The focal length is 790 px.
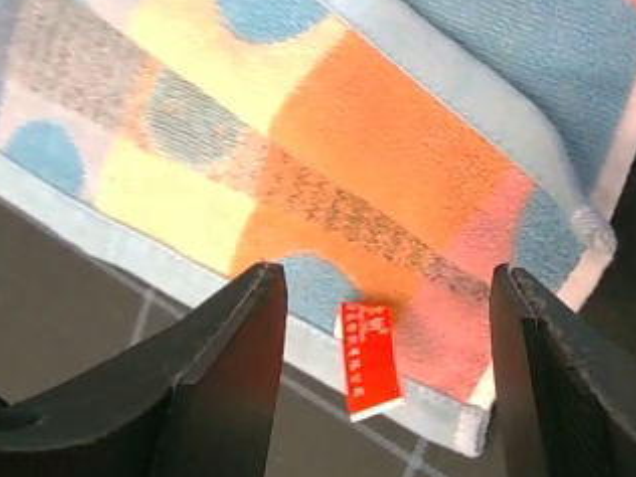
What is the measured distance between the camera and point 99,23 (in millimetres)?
281

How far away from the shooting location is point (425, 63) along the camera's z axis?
20.9cm

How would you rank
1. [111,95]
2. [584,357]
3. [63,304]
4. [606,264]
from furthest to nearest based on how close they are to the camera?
1. [63,304]
2. [111,95]
3. [606,264]
4. [584,357]

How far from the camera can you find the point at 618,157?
0.192m

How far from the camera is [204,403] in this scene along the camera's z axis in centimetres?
9.2

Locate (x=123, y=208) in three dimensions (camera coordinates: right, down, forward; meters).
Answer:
(-0.067, -0.011, 0.282)

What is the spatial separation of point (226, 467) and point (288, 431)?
0.513ft

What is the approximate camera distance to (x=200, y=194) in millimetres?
265

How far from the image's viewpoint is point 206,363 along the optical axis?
9.6 centimetres

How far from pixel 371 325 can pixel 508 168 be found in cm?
5.8

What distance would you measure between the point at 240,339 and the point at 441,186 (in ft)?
0.365

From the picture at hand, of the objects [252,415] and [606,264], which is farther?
[606,264]

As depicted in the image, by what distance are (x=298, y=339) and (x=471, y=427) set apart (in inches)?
2.38

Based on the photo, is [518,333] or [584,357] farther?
[518,333]

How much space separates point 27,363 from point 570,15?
9.32 inches

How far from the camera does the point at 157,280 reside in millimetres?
277

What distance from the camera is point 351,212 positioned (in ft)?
0.771

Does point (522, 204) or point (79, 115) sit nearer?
point (522, 204)

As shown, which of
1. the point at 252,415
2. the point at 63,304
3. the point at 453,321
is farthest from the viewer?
the point at 63,304

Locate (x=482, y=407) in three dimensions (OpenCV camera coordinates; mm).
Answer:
(46, 47, 219)

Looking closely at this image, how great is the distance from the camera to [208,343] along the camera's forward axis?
10.3 centimetres

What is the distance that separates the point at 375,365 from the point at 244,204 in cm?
7.4

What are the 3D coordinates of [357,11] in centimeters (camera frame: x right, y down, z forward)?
(1.1, -6.4, 21.9)
